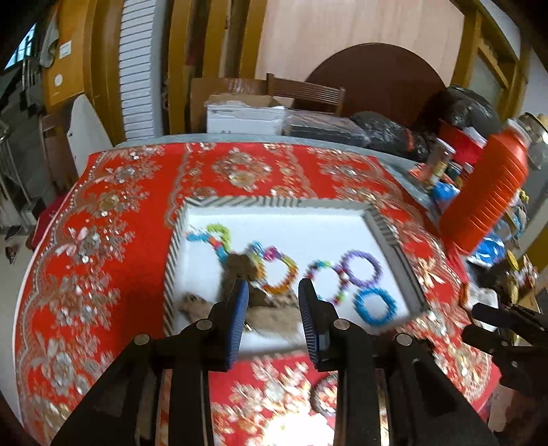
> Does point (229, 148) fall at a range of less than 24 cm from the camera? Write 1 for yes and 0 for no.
0
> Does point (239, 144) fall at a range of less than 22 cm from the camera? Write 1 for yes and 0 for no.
0
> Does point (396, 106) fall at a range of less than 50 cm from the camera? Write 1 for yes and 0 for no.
0
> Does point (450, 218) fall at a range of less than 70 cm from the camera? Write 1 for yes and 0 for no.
1
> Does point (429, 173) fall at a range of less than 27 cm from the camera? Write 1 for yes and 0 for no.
0
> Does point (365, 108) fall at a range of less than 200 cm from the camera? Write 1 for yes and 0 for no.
1
